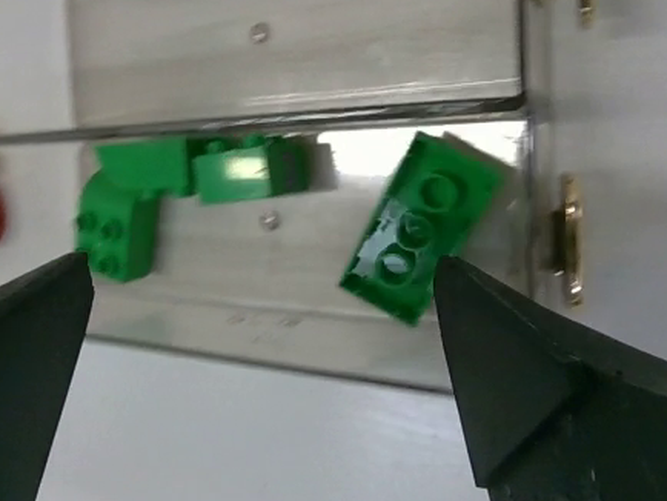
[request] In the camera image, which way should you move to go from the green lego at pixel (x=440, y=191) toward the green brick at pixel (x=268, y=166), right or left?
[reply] Left
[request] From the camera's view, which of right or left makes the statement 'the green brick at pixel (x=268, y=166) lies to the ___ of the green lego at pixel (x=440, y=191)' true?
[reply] Left
